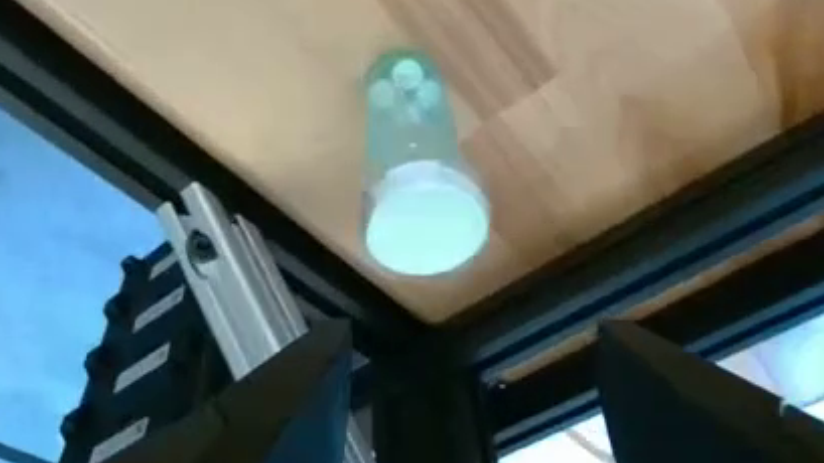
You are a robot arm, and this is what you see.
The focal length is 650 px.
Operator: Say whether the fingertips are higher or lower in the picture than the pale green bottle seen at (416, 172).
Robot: lower
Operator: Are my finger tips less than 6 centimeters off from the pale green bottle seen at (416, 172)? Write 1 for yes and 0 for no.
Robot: 1
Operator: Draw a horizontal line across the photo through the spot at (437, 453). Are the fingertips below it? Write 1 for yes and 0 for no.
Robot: 0
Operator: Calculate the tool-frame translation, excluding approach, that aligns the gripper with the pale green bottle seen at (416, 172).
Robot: left by 1.2 centimeters, then up by 2.1 centimeters
